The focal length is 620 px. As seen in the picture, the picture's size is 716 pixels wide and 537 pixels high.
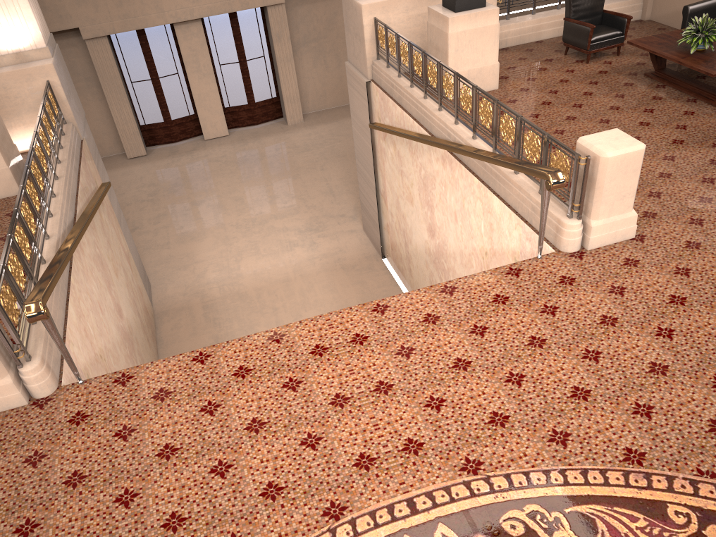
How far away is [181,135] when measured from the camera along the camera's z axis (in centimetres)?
1594

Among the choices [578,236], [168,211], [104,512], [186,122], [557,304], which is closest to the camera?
[104,512]

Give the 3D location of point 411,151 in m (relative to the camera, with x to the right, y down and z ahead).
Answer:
(0.68, -1.48, 8.15)

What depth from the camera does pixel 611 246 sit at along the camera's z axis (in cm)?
517

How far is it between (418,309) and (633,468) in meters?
1.92

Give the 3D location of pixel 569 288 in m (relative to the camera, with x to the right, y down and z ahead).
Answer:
(1.62, 0.16, 4.76)

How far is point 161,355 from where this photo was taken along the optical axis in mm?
9227

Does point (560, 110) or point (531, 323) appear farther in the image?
point (560, 110)

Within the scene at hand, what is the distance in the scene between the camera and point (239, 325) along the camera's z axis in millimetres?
9651

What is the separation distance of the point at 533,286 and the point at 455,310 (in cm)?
67

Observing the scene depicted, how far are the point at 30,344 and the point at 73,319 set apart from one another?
846 mm

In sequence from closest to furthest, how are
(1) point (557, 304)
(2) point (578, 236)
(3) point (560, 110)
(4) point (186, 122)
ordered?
(1) point (557, 304) → (2) point (578, 236) → (3) point (560, 110) → (4) point (186, 122)

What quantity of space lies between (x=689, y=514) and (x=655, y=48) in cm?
619

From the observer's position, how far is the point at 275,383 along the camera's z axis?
13.8ft

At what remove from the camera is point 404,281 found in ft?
32.9

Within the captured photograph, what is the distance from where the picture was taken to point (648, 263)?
491 centimetres

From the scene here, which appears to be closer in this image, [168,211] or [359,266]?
[359,266]

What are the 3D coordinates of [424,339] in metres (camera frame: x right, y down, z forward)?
(0.48, 0.51, 4.44)

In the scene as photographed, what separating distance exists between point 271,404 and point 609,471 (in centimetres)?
211

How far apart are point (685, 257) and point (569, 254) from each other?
2.85 feet

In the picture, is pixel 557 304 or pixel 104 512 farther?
pixel 557 304

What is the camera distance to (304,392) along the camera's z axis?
13.5ft

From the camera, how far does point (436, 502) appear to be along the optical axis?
130 inches
